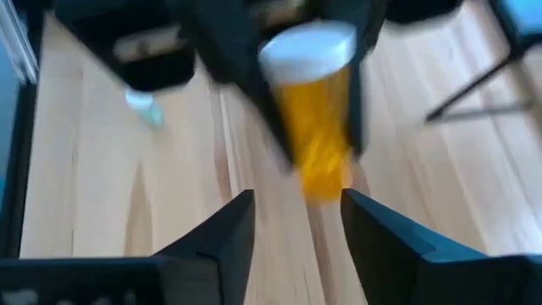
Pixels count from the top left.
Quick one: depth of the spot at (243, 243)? about 8.0 centimeters
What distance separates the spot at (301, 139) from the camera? about 10.7 centimeters
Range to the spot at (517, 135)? about 40.7 centimeters
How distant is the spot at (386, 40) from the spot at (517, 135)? about 24.4 centimeters
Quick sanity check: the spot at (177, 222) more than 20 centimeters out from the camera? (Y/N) Y
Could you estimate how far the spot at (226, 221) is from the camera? about 7.6 centimeters
